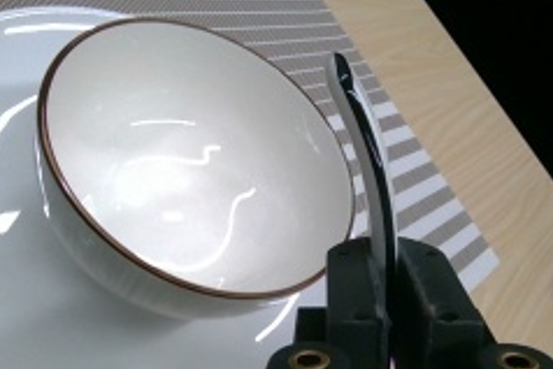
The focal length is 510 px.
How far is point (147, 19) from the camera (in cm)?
18.4
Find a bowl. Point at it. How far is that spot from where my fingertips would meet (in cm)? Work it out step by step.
Where the fingertips would meet: at (380, 279), depth ≈ 11.4 cm
Bowl: at (194, 172), depth ≈ 22.0 cm
Forward = object depth - fingertip depth = 22.0 - 11.4 = 10.6 cm
Right of the fingertips ≈ -7.2 cm
Down from the fingertips ≈ -4.0 cm
Total distance = √(forward² + right² + down²) = √(10.6² + (-7.2)² + (-4.0)²) = 13.4 cm
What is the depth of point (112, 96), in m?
0.19
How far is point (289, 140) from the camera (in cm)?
22.0
